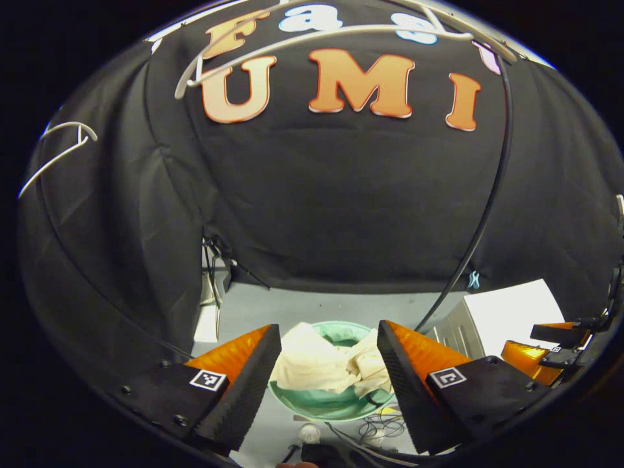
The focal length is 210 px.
Compute the norm of the vector from the surface at (350, 108) to the surface at (359, 118). Use centimetres. Write numbers in words.
Five centimetres

Estimate, in the real 3D scene, the distance from the surface at (220, 364) to the surface at (379, 270). Use centimetres. Write numbers in words.
One hundred sixteen centimetres

Compute the norm of the vector from the surface at (194, 192) to the surface at (219, 361). Use centimetres. Write numbers in words.
One hundred six centimetres

Which lies at a shorter distance from the camera: the surface at (194, 192) or the surface at (350, 108)?
The surface at (350, 108)

